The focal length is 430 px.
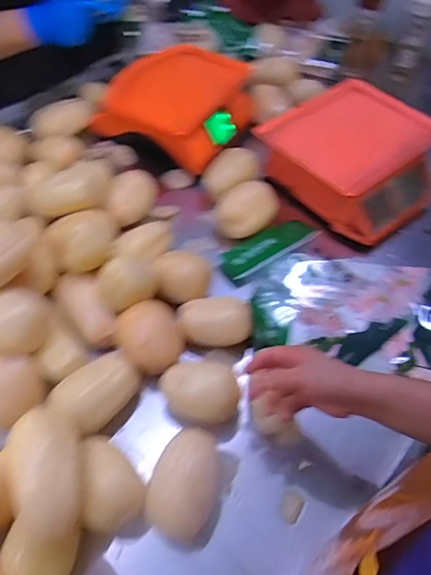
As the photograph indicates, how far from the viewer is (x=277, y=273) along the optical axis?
0.74 meters

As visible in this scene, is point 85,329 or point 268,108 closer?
point 85,329

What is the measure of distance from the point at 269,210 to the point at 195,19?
91.7cm

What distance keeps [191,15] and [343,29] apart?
1.631 feet

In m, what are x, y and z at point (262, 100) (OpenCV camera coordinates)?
(0.113, -0.449, 1.018)

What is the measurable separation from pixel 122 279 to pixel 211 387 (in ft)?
0.68

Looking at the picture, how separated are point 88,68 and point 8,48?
0.37 metres

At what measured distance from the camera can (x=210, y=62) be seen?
0.97 metres

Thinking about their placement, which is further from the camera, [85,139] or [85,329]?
[85,139]

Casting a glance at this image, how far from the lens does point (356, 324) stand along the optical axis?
2.250 ft

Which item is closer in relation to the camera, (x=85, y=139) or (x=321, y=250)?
(x=321, y=250)

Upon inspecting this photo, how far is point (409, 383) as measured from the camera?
0.46m

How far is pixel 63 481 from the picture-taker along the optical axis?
46.6 centimetres

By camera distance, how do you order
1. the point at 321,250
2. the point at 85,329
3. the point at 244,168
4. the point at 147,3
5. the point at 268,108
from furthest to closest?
the point at 147,3
the point at 268,108
the point at 244,168
the point at 321,250
the point at 85,329

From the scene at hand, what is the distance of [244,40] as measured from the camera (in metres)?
1.22

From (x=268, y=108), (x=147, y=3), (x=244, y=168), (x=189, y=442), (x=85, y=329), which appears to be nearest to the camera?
(x=189, y=442)

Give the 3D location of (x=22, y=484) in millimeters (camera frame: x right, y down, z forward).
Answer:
(-197, 202, 453)

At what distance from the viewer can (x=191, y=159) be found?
894 mm

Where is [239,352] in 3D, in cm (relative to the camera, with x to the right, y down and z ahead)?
(4.0, 10.8, 71.4)

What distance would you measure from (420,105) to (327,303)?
0.80 m

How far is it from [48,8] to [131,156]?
1.131 ft

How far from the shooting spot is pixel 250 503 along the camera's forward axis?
0.56 meters

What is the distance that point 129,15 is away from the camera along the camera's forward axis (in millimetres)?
1553
